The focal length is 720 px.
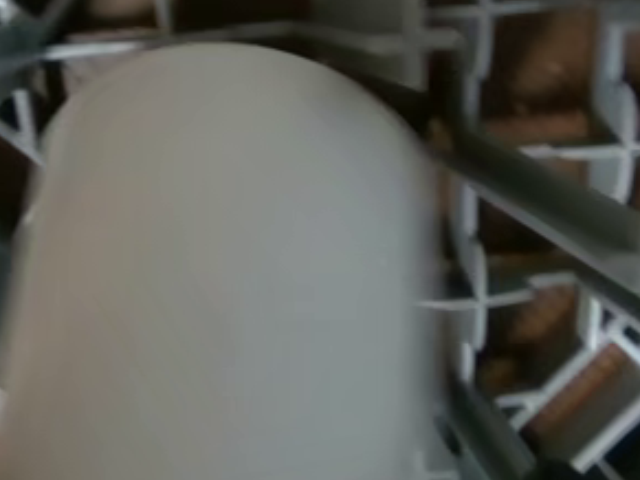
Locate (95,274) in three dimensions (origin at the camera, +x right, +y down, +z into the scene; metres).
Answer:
(-0.030, 0.005, 0.093)

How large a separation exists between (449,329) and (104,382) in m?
0.143

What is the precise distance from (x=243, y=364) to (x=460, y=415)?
13.9 centimetres

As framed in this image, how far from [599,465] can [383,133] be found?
6.50 inches

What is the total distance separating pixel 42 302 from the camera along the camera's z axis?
0.094 meters

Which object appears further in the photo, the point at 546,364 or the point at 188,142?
the point at 546,364

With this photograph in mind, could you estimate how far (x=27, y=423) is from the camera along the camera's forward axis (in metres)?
0.086

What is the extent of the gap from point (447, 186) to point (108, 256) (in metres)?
0.126

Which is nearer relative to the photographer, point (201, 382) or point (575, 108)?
point (201, 382)

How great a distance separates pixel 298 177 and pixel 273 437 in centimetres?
3.6

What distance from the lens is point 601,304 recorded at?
0.715ft

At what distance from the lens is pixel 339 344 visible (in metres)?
0.094

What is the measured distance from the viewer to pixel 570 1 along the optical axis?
0.625ft

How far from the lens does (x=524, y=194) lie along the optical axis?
0.154m

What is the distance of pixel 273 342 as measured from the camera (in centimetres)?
9.0

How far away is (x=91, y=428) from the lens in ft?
0.272

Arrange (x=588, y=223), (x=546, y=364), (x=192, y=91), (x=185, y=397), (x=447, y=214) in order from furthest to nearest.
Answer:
(x=546, y=364) > (x=447, y=214) > (x=588, y=223) > (x=192, y=91) > (x=185, y=397)

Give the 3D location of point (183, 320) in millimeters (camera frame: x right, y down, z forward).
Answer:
(-17, 10, 89)

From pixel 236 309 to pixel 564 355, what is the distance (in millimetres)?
158

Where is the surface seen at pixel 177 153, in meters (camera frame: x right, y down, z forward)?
(-0.020, -0.012, 0.100)

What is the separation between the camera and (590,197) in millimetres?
136

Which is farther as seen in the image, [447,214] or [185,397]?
[447,214]

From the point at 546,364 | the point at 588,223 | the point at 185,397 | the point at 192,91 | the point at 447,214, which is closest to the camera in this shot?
the point at 185,397
